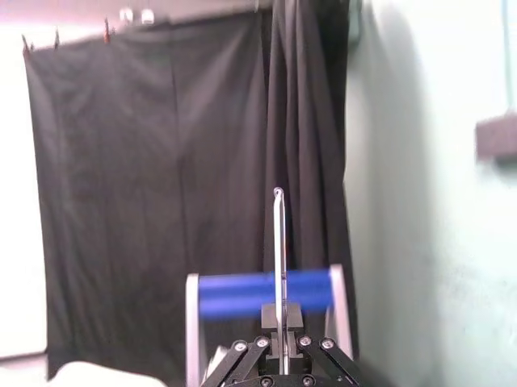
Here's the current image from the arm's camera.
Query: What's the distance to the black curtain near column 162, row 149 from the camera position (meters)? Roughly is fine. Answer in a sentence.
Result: The distance between the lens and the black curtain near column 162, row 149 is 1.34 m.
